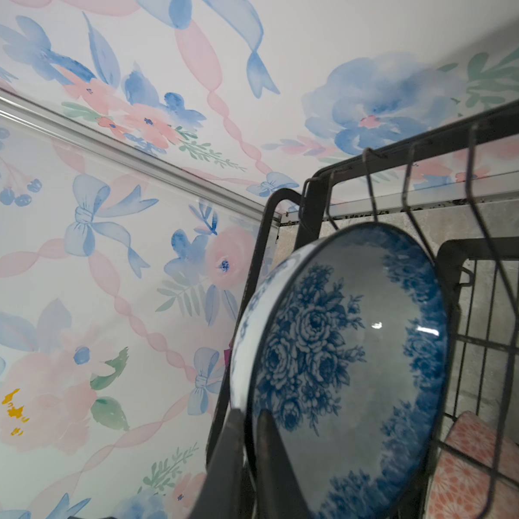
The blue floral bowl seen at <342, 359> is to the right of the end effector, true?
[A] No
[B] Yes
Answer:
B
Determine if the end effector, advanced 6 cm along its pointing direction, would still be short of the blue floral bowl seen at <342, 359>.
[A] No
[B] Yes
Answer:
A
